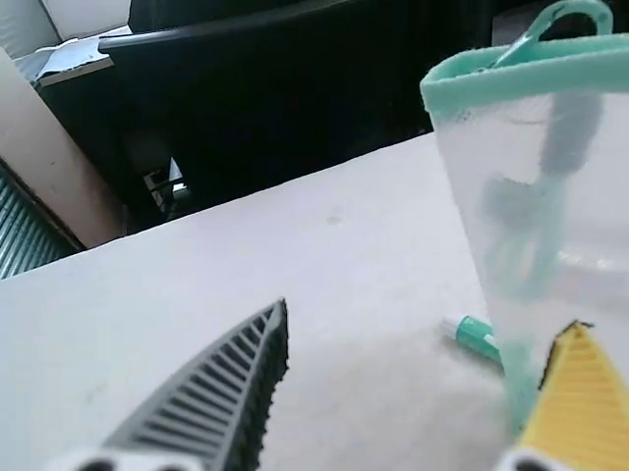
(1) How much further from the camera does the spot at column 52, row 128 appear to be than the spot at column 359, row 52?
Solution: approx. 0.547 meters
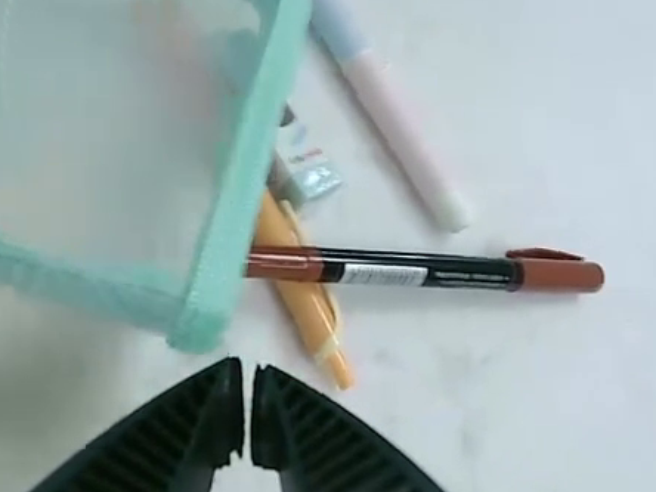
(2) How much further from the camera does the spot at column 458, row 59 appear to be than the spot at column 414, row 266?
Solution: approx. 0.060 meters
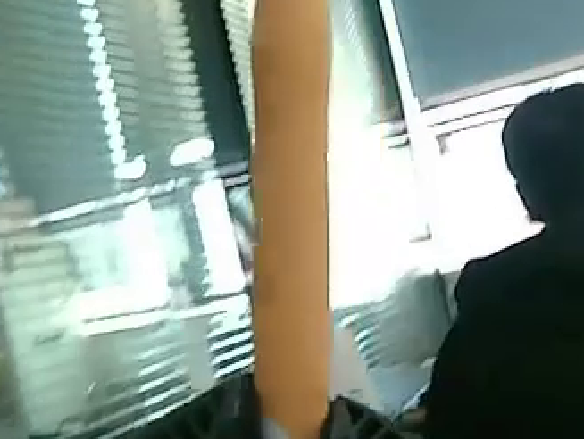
(3) How much further from the camera does the spot at column 209, row 147 appear to be than the pencil near column 290, row 204?
Solution: approx. 1.156 meters
